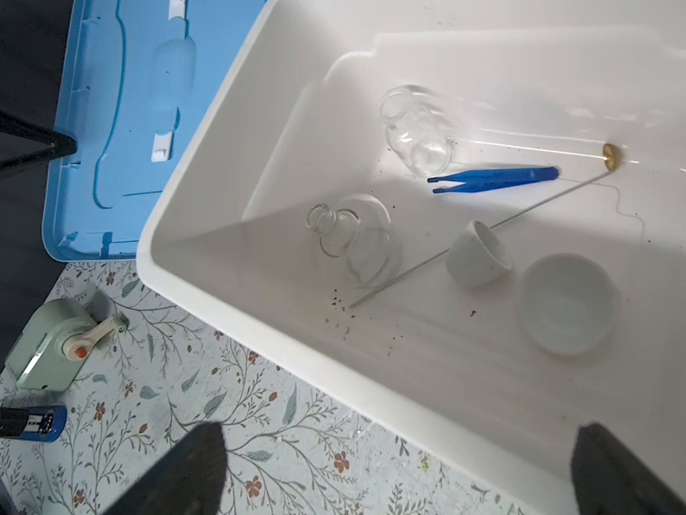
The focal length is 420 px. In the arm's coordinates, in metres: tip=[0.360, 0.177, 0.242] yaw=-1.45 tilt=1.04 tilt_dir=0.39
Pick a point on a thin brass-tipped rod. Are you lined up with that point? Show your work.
Thin brass-tipped rod: pixel (552, 198)
Going straight down, the gripper lands at: (466, 451)
Error right in the picture ≈ 0.039 m
Error up in the picture ≈ 0.170 m
Picture right, in the arm's axes = (cos(yaw), sin(yaw)) = (cos(-1.45), sin(-1.45)) = (0.121, -0.993)
Picture up, in the arm's axes = (-sin(yaw), cos(yaw)) = (0.993, 0.121)
Move = error right × picture right + error up × picture up = 0.039 × (0.121, -0.993) + 0.170 × (0.993, 0.121) = (0.174, -0.018) m
Target = tip + move = (0.360, 0.177) + (0.174, -0.018) = (0.534, 0.159) m
Length of the move = √(0.174² + (-0.018)²) = 0.175 m
Lined up (within 0.02 m)? 0.175 ≥ 0.02, so no
